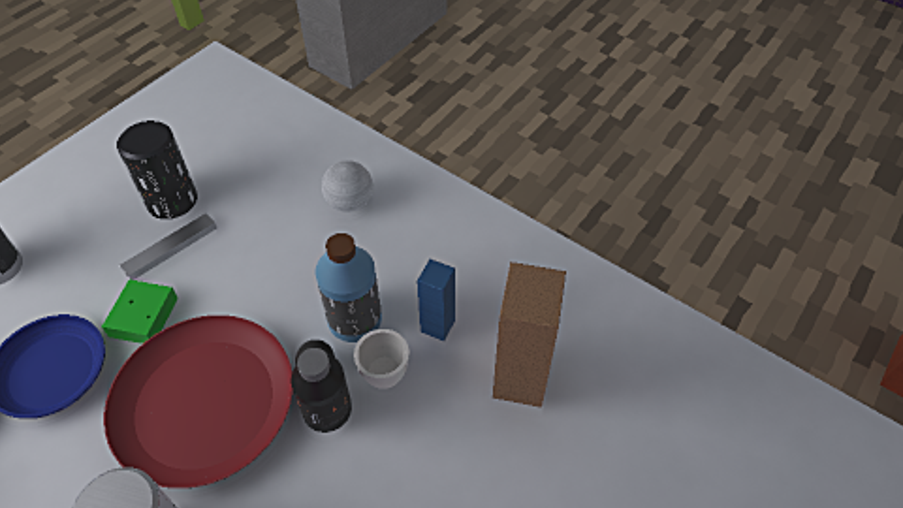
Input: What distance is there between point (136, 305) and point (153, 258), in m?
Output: 0.077 metres
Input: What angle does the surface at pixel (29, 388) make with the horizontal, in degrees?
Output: 0°
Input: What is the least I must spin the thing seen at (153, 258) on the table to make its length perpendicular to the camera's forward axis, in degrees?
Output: 43°
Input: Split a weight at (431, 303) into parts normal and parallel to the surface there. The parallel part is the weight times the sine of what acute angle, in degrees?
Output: 90°
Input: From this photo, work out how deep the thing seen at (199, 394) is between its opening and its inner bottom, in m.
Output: 0.018 metres
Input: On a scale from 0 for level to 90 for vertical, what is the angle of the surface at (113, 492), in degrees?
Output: 0°
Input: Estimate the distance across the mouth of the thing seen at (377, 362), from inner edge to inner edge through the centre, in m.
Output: 0.051 metres
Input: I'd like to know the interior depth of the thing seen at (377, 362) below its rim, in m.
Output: 0.041 metres
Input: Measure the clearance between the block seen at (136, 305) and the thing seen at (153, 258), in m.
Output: 0.015 metres
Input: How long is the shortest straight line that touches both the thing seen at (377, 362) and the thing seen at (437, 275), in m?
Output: 0.034 metres
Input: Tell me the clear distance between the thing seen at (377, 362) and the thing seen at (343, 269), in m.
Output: 0.018 metres
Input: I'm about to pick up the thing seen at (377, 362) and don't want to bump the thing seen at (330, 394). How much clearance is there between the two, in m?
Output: 0.018 metres
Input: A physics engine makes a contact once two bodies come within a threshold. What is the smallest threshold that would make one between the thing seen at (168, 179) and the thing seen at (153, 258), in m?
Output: 0.024 metres
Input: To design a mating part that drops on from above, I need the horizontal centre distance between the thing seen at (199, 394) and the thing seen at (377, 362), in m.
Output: 0.196 metres
